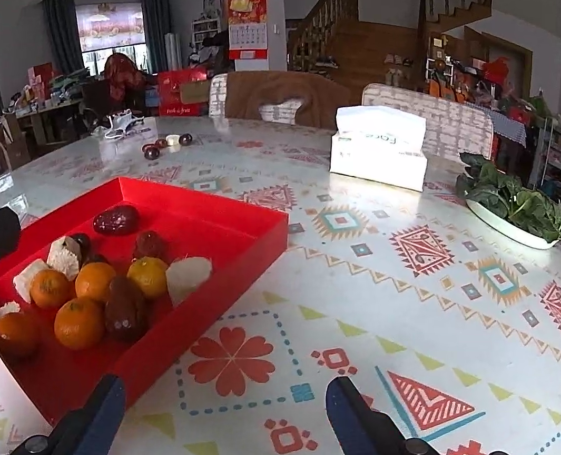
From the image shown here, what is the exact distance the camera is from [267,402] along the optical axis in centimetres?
16.1

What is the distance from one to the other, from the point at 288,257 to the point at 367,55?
13.472 feet

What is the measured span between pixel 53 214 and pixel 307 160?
1.264ft

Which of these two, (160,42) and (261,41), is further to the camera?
(160,42)

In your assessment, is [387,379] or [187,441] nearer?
[187,441]

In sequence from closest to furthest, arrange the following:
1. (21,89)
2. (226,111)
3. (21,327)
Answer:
(21,327) < (226,111) < (21,89)

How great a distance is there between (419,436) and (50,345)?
0.814 ft

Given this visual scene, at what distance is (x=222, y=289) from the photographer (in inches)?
8.21

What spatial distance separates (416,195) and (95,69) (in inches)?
251.22

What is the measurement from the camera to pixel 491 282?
272 millimetres

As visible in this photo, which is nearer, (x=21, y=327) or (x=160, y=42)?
(x=21, y=327)

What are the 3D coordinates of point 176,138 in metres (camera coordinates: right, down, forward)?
(-0.201, -0.187, 0.616)

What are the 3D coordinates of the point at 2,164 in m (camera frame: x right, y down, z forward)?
(-3.691, -1.119, 3.203)

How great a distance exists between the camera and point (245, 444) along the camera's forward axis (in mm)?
137

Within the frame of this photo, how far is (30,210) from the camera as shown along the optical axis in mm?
386

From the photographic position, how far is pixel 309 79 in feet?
3.037

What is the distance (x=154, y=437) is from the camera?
0.133 metres

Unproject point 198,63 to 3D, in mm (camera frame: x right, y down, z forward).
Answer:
(-708, -1638, 2801)

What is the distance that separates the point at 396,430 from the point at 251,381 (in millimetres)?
117

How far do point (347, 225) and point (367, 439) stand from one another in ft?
0.920

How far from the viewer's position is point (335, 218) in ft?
1.157

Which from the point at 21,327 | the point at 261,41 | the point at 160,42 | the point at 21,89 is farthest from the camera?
the point at 160,42

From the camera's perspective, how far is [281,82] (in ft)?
3.143
